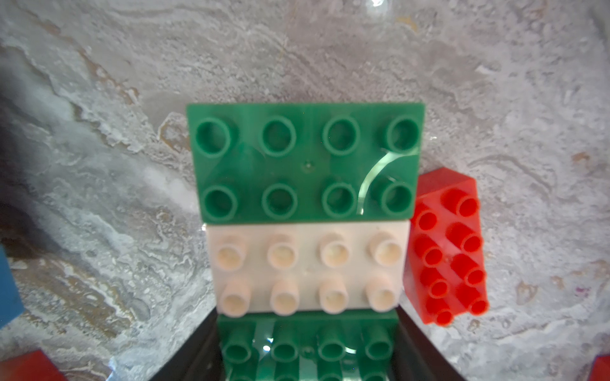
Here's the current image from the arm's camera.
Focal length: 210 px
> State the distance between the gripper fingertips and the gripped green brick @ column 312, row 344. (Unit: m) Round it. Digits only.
0.02
